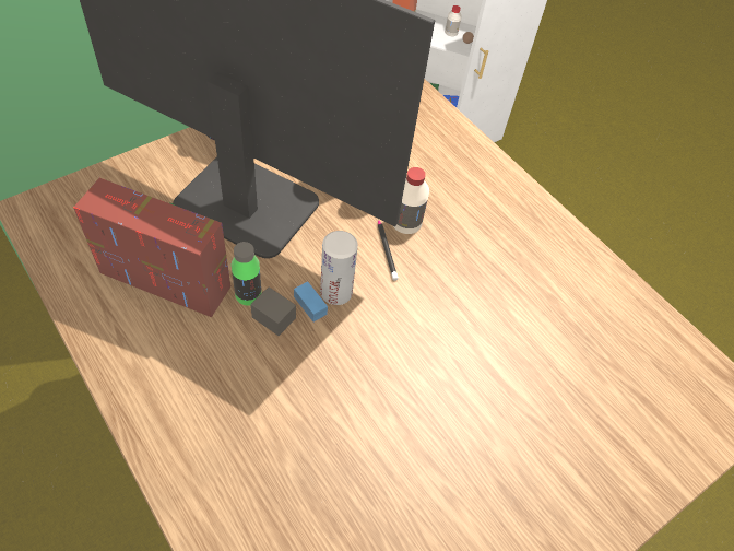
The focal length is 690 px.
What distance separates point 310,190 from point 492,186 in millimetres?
342

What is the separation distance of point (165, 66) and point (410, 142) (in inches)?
16.62

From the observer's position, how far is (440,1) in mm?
2591

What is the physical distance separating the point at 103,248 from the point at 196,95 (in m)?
0.28

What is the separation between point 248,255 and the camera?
1009 millimetres

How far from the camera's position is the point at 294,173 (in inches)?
42.40

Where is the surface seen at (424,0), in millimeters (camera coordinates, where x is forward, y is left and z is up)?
(2612, -217, 1045)

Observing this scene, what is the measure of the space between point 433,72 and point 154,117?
1563 millimetres

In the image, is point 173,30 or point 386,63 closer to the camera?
point 386,63

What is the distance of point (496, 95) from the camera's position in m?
2.48

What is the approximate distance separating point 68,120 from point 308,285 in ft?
2.37

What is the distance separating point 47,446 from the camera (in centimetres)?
187.1

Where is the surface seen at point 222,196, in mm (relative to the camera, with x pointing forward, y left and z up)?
(1214, 257, 141)

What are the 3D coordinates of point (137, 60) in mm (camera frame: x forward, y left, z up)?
(1077, 364, 339)

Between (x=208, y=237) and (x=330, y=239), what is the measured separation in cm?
17.9

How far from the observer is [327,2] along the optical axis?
0.81 metres

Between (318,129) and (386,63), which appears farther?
(318,129)

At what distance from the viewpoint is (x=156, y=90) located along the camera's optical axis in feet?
3.63

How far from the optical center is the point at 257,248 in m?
1.15

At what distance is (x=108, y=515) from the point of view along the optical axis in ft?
5.84
